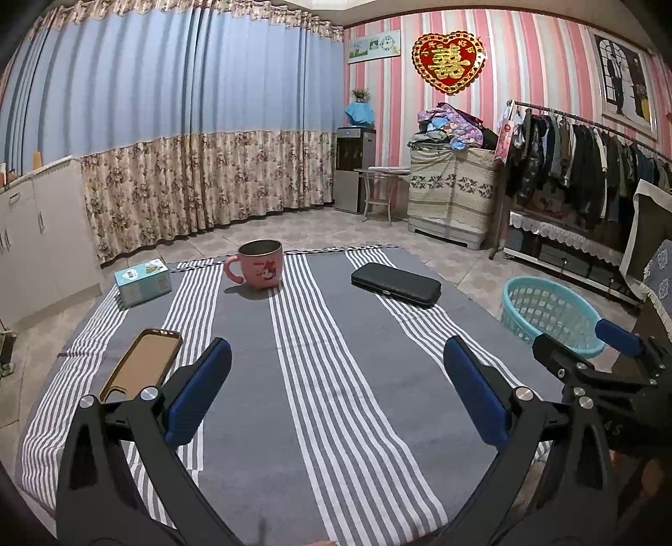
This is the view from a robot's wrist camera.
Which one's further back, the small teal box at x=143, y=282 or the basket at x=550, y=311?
the basket

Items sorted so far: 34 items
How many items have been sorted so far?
So far, 34 items have been sorted.

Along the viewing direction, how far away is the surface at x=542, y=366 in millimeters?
247 mm

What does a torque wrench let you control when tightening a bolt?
It lets you control how much turning force is applied to the bolt.

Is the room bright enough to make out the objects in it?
Yes, the room is evenly lit and the objects are easy to make out.

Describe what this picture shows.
Black gripper jaws with blue pads reach over a grey and white striped cloth holding a mug, a small box, a brown tray-like item and a black case, in a room with long curtains and a rack of clothes.

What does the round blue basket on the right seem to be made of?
Plastic

